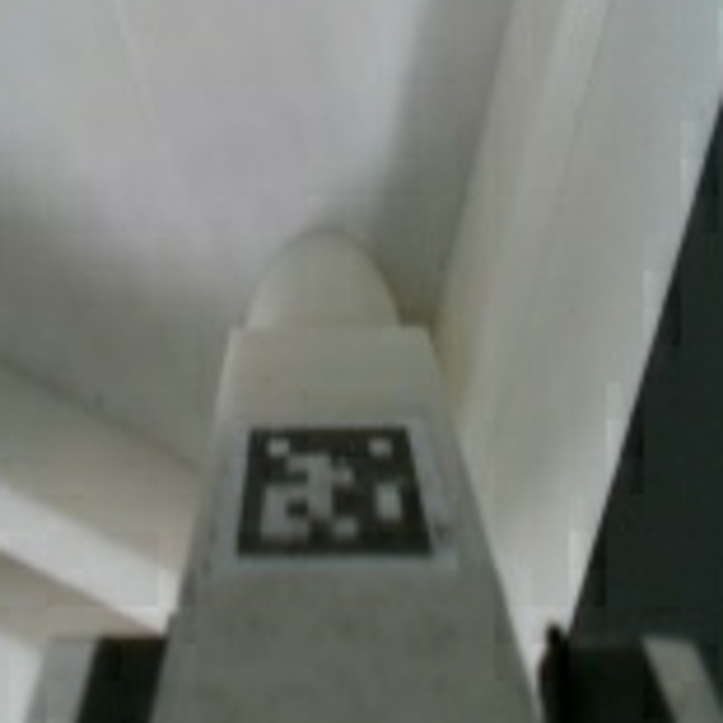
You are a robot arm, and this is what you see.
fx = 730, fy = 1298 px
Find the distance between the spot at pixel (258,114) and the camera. Somewhere near 0.138 m.
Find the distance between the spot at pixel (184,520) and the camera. Somewhere near 0.135 m.
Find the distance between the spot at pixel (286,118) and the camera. Somewhere near 0.138 m.
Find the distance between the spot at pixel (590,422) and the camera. Somewhere near 0.127 m.
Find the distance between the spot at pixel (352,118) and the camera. Somewhere near 0.140 m.
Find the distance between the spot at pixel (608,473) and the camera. Somewhere near 0.129 m.
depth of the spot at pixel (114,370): I'd say 0.143 m.
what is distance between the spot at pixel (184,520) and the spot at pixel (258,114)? roughly 0.045 m
